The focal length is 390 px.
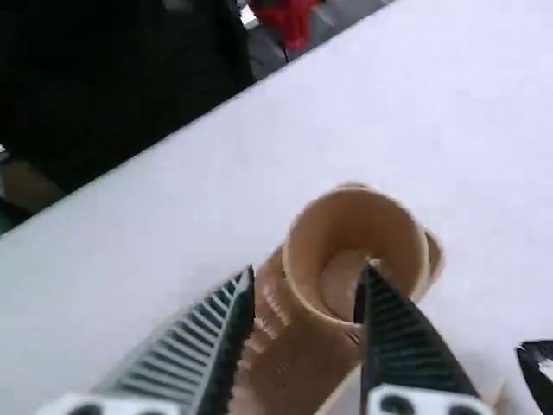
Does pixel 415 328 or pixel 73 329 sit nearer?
pixel 415 328

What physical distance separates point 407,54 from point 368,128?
10.4 centimetres

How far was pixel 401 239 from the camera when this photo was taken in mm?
228

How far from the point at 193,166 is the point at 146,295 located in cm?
13.9

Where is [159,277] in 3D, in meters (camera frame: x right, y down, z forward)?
(-0.105, 0.072, 0.381)

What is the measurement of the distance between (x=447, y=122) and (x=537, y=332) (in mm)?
208

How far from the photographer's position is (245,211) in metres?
0.39

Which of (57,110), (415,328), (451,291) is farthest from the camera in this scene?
(57,110)

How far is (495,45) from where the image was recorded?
0.43 metres

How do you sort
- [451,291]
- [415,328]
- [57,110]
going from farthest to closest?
[57,110]
[451,291]
[415,328]

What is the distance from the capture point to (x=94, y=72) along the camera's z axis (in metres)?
0.52

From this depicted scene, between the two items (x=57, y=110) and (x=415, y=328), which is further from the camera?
(x=57, y=110)

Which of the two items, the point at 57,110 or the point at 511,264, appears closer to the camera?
the point at 511,264

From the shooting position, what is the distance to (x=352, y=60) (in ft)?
1.45

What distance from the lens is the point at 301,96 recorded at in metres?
0.43

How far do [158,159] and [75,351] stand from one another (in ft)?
0.67

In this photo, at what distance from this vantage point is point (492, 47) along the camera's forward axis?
429 millimetres

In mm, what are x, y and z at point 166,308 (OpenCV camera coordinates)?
(-95, 99, 369)

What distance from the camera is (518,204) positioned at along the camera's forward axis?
0.36 metres

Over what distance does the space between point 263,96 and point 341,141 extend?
0.10 meters

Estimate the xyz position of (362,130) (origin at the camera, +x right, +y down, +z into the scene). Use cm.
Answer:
(9.9, -7.5, 41.0)

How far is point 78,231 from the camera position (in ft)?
1.34

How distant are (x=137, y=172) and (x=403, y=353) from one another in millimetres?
378
